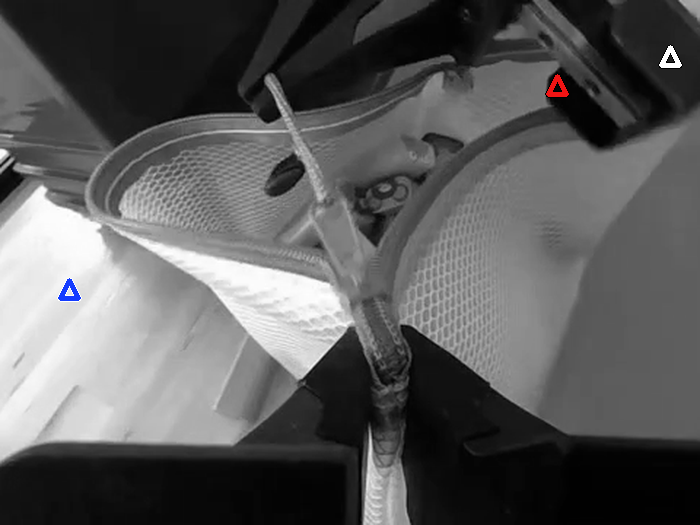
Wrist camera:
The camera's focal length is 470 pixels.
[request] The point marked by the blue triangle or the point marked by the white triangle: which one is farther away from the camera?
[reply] the point marked by the blue triangle
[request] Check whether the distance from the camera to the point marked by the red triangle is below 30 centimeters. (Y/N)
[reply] Y
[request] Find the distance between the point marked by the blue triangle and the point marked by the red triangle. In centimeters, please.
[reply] 37.6 centimeters
